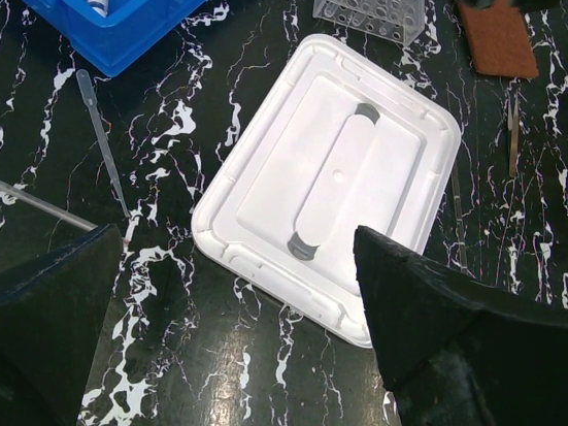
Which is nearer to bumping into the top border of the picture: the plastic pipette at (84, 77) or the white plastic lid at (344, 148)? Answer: The plastic pipette
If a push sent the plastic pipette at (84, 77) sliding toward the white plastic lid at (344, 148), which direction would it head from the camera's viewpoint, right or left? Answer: Right
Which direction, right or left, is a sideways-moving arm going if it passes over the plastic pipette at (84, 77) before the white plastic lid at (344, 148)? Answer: Right
